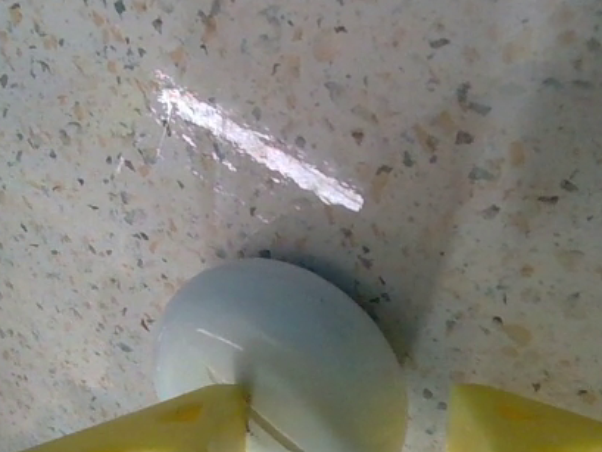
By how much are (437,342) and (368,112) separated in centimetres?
4.1

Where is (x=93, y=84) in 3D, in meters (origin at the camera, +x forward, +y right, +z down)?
(0.113, -0.040, -0.028)

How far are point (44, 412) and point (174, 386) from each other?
3.93 inches

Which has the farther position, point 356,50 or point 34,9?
point 34,9

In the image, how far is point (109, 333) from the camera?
0.147m

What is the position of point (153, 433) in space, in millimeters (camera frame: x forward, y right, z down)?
(75, -18, 26)

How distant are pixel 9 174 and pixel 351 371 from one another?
9.8 cm

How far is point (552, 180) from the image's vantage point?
0.250 ft

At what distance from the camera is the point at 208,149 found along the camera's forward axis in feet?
0.345

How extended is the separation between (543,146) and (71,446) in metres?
0.071

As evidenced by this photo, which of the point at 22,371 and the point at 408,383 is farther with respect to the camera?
the point at 22,371

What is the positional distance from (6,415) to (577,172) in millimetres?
197

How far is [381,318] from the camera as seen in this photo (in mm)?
102

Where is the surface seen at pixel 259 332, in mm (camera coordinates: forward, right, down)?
(91, -6, 16)

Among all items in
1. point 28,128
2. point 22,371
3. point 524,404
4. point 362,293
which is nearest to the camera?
point 524,404

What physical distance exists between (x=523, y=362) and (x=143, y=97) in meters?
0.081

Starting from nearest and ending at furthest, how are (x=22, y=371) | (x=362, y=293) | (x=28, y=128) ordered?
(x=362, y=293) < (x=28, y=128) < (x=22, y=371)

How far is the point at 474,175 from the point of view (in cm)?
8.2

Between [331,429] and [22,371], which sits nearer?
[331,429]

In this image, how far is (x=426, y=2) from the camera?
0.245 feet

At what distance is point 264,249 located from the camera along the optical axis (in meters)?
0.109

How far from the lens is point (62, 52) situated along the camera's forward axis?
0.114 meters

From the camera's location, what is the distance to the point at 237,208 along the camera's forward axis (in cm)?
10.8
